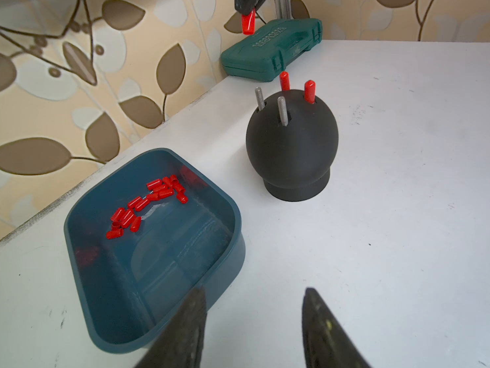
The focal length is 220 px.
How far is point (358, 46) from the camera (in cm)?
55.3
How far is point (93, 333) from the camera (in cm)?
19.5
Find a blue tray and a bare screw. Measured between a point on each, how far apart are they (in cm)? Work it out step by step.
Blue tray: at (136, 272), depth ≈ 29.2 cm
Bare screw: at (281, 98), depth ≈ 22.4 cm
Difference across the image ≈ 26.7 cm
Depth difference = 29.2 - 22.4 = 6.8 cm
Total distance = √(difference across the image² + depth difference²) = √(26.7² + 6.8²) = 27.6 cm
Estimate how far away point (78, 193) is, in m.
0.449
